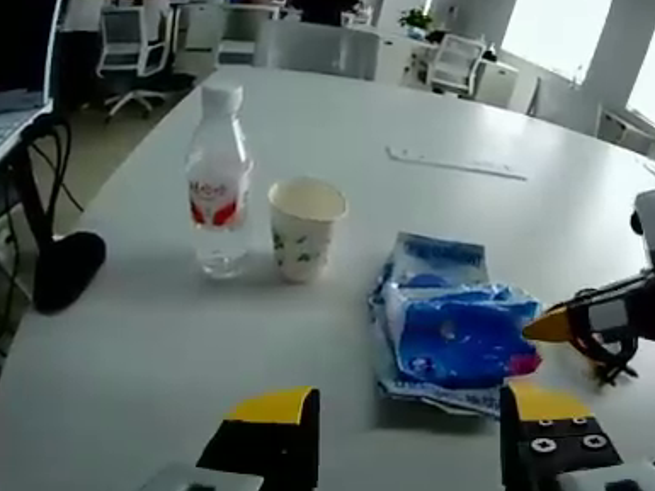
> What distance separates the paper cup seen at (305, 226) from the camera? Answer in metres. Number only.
0.30
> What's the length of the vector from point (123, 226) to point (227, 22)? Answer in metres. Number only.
2.50
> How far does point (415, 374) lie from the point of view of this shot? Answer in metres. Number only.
0.26
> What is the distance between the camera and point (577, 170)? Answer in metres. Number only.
0.76
